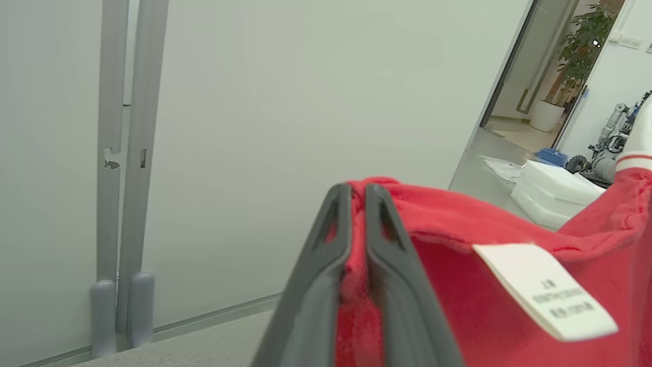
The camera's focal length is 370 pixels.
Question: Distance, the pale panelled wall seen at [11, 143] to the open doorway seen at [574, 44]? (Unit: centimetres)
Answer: 468.1cm

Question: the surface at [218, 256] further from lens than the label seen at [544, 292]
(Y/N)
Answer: Y

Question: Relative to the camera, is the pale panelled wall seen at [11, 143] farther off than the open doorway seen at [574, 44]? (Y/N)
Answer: N

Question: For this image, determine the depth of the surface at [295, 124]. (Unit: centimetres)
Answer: 77.5cm

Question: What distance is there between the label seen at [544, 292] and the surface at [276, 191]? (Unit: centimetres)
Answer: 75.1cm

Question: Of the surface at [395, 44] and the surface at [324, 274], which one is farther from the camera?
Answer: the surface at [395, 44]

